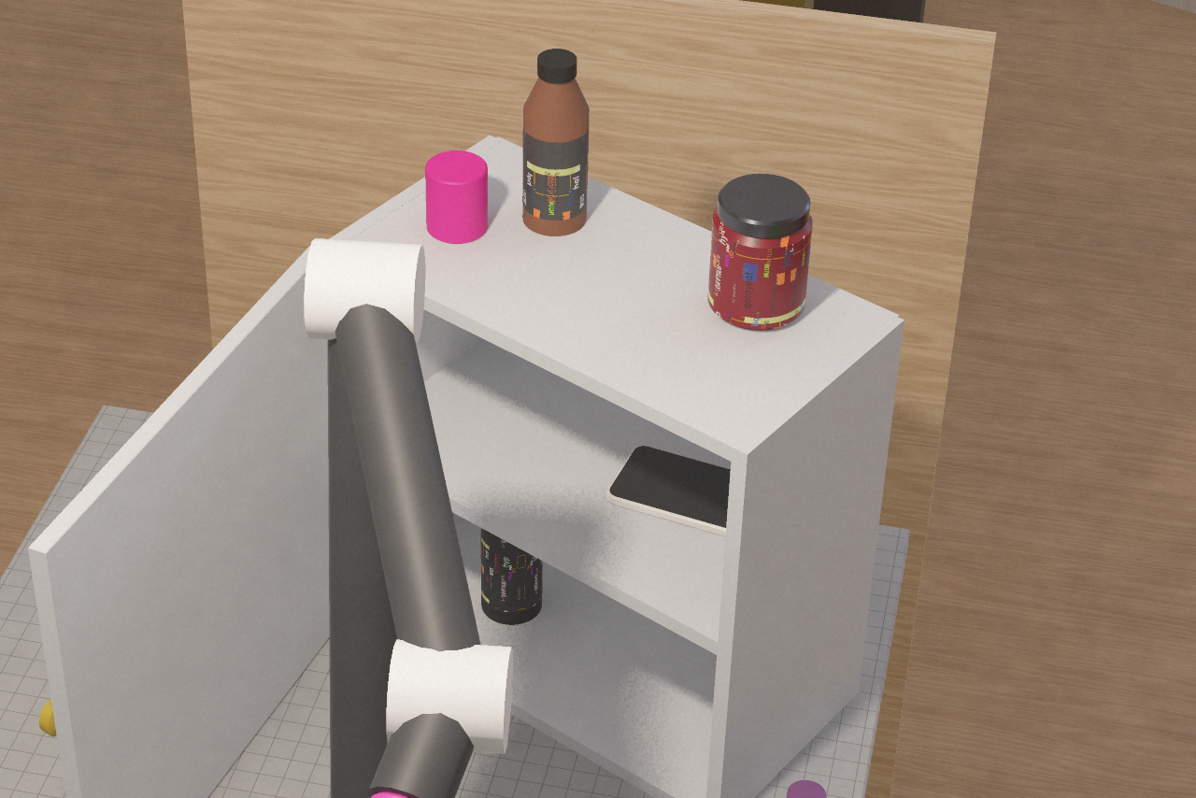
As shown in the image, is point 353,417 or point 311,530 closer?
point 353,417

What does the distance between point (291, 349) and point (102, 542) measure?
0.268 meters

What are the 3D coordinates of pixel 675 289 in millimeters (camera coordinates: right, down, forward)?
(59, -84, 1927)

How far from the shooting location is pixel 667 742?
2075mm

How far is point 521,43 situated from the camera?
246.0cm

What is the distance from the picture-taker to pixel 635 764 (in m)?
2.054

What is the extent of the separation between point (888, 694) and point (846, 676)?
79.6cm

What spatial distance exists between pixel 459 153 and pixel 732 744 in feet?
1.656

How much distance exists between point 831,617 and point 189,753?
1.699 ft

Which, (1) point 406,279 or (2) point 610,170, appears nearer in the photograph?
(1) point 406,279

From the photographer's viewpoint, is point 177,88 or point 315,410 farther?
point 177,88

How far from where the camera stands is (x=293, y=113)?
256.7 centimetres

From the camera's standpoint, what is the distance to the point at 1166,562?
3522 millimetres

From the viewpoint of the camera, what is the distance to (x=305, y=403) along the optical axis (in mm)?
1999

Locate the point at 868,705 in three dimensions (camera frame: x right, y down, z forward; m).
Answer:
(0.228, 0.259, 2.132)

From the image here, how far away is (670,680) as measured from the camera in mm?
2131

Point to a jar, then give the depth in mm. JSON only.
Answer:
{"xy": [760, 251], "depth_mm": 1837}

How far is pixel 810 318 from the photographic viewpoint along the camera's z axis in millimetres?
1902

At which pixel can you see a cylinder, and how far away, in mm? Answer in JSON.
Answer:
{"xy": [456, 196], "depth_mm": 1939}
